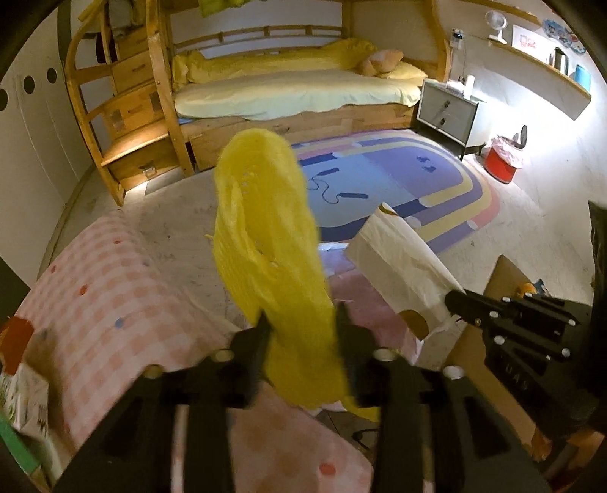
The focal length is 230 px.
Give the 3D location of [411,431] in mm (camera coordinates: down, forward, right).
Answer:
(44, 42, 28)

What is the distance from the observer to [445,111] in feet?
3.50

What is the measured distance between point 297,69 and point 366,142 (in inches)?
41.98

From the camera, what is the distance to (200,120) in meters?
0.88

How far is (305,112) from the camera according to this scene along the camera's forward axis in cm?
106.2

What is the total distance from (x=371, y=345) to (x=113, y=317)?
22.3 centimetres

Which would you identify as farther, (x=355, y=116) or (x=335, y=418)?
(x=355, y=116)

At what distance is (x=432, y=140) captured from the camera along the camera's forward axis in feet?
4.33

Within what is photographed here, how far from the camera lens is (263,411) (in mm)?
151

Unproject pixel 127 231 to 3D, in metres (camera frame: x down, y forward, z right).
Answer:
(-0.037, 0.277, -0.263)

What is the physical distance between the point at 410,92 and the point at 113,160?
5.875 feet

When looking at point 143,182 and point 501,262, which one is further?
point 143,182

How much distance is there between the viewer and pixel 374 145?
1.20m

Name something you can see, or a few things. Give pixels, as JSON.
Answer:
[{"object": "yellow foam net", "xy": [265, 234]}]

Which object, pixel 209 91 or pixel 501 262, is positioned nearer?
pixel 501 262

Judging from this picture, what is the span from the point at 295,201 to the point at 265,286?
39 mm

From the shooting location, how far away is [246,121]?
3.214 feet

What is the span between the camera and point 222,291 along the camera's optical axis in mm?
661
